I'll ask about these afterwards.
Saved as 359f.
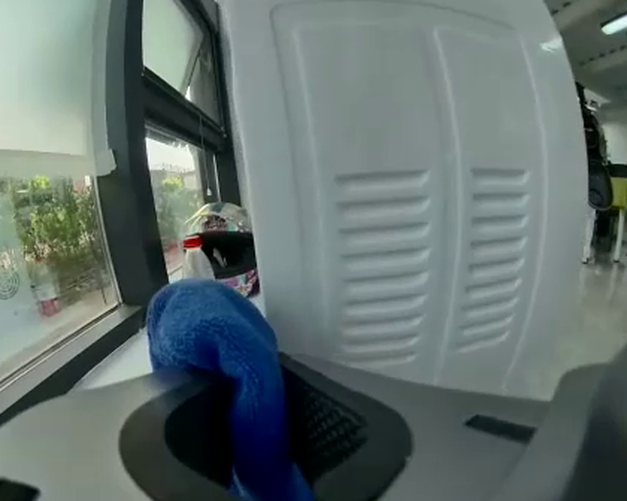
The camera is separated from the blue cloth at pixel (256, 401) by 7.5 centimetres.
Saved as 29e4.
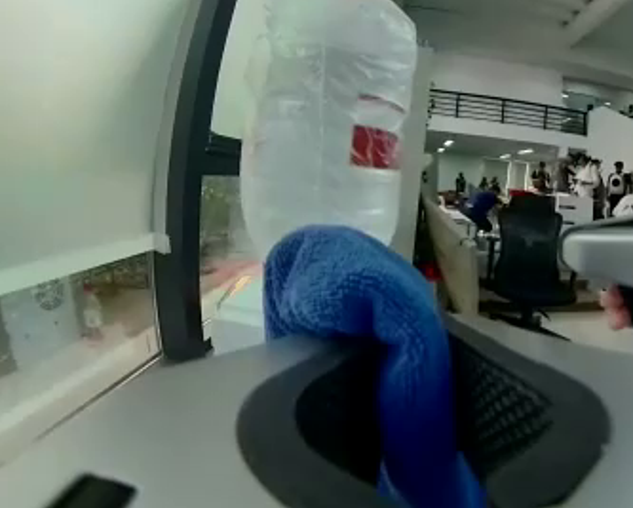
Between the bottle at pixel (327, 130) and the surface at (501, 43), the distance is 295.0 centimetres.
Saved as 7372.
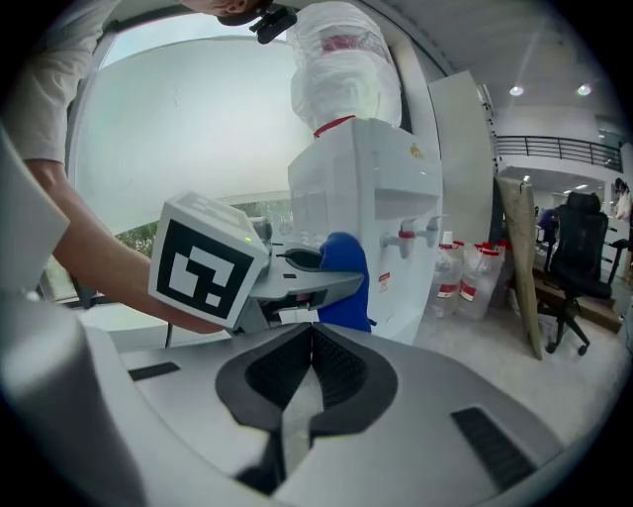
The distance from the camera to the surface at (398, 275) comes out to 29.3 centimetres.
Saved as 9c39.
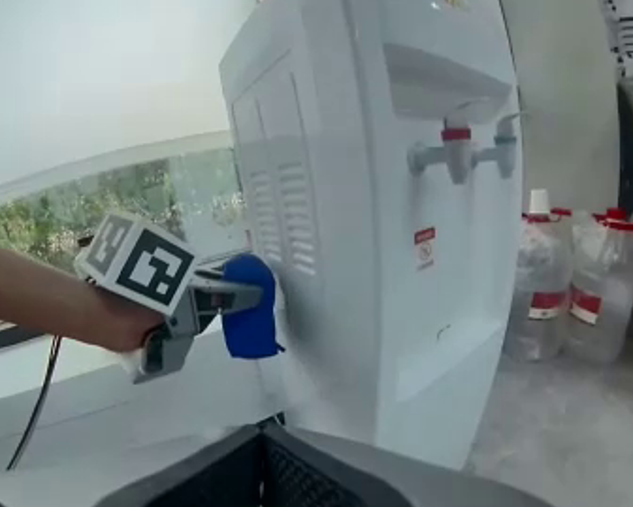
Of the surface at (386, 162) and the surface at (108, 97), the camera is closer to the surface at (386, 162).
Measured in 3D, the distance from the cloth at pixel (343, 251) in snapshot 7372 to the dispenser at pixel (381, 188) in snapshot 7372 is 9.9 centimetres.
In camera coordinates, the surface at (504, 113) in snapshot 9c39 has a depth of 31.5 centimetres.
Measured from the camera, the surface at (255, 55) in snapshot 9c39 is 27.5 centimetres away.
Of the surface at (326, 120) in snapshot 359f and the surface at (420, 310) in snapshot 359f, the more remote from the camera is the surface at (420, 310) in snapshot 359f.
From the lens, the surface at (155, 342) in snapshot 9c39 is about 24.2 centimetres away.
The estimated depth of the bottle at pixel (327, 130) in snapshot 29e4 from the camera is 33.7 centimetres.
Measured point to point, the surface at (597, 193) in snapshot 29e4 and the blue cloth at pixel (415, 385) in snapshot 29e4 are 471.7 centimetres apart.
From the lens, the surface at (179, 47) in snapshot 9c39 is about 68.5 centimetres away.
